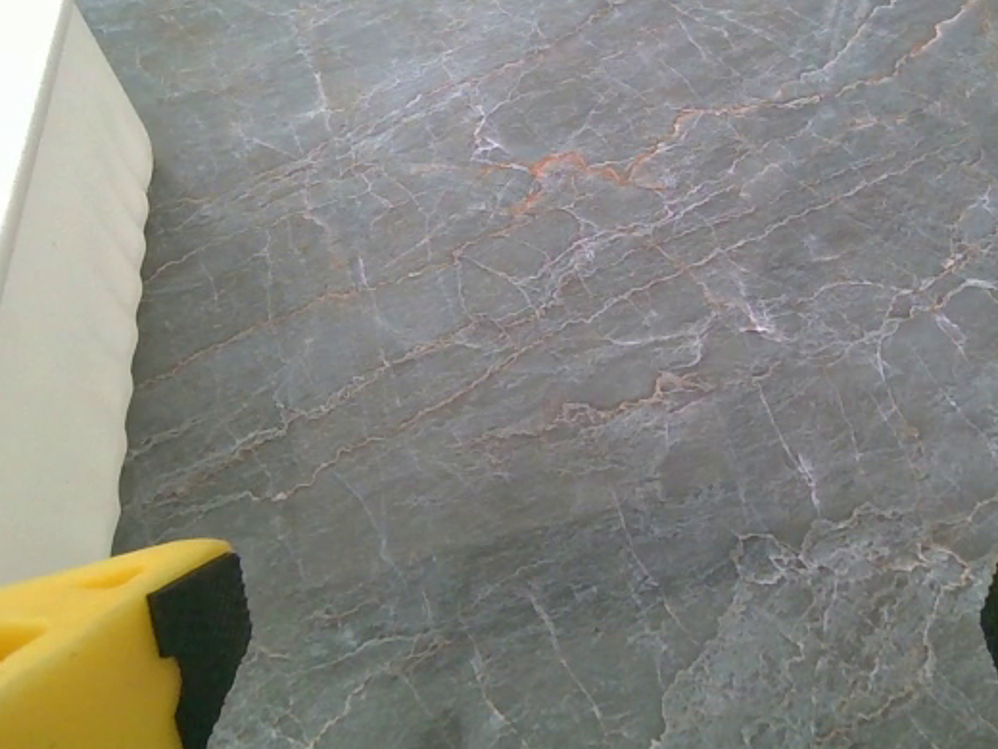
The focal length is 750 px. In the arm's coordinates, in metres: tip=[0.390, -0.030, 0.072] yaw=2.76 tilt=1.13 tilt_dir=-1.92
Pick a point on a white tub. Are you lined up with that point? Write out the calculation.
White tub: at (70, 141)
Going straight down, the gripper lands at: (636, 678)
Error right in the image ~ -0.122 m
Error up in the image ~ 0.100 m
Image right, in the arm's axes = (cos(yaw), sin(yaw)) = (cos(2.76), sin(2.76)) = (-0.928, 0.372)
Image up, in the arm's axes = (-sin(yaw), cos(yaw)) = (-0.372, -0.928)
Move = error right * image right + error up * image up = -0.122 * (-0.928, 0.372) + 0.100 * (-0.372, -0.928) = (0.076, -0.138) m
New position = tip + move = (0.390, -0.030) + (0.076, -0.138) = (0.466, -0.168) m
Distance to move = sqrt(0.076**2 + (-0.138)**2) = 0.158 m
Lined up (within 0.02 m)? 0.158 >= 0.02, so no
